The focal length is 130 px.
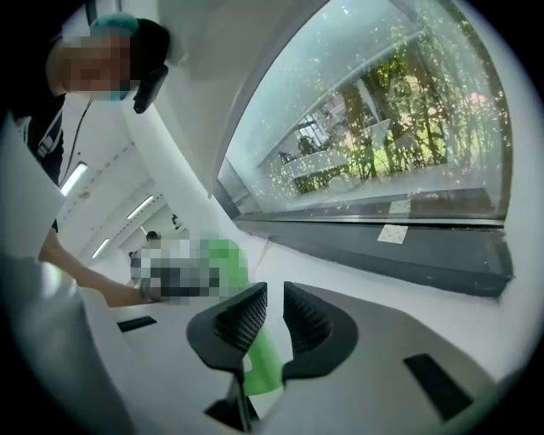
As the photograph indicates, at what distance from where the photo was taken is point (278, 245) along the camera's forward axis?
449 millimetres

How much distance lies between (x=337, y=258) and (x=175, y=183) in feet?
2.475

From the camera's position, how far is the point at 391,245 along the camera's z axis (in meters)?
0.146

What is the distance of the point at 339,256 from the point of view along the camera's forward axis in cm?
22.2

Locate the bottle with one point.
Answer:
(262, 367)

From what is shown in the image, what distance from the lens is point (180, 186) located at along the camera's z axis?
0.570 metres

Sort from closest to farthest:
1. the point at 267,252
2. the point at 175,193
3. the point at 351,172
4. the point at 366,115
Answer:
the point at 366,115 < the point at 351,172 < the point at 267,252 < the point at 175,193

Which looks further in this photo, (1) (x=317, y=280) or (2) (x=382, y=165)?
(1) (x=317, y=280)

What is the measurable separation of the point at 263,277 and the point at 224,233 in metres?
0.404

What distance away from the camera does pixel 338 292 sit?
179 millimetres

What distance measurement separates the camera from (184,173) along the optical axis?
574 millimetres

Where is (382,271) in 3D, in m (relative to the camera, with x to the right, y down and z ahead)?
(0.169, 0.083, 0.153)

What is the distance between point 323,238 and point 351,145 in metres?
0.191

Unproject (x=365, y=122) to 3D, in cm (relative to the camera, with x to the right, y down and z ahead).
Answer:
(14.4, -14.7, 14.5)

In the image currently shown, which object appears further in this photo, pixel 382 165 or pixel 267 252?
pixel 267 252

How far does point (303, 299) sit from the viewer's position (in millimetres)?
72

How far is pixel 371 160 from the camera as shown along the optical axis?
0.176 meters

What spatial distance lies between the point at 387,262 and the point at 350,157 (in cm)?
18.8
